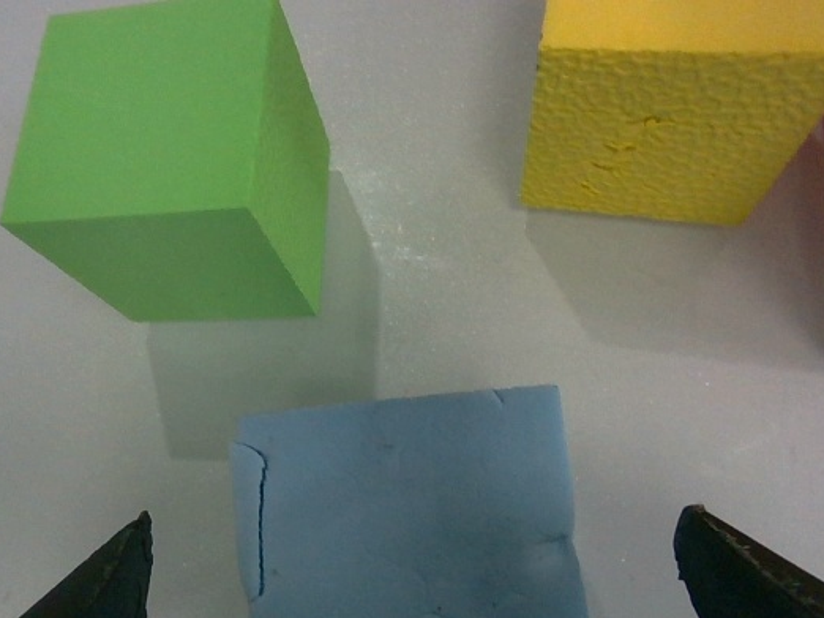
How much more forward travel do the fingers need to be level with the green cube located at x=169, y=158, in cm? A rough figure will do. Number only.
7

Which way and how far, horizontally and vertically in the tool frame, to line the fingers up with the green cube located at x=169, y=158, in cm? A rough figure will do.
left by 5 and up by 4

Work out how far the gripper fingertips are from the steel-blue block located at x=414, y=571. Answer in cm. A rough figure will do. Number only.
1

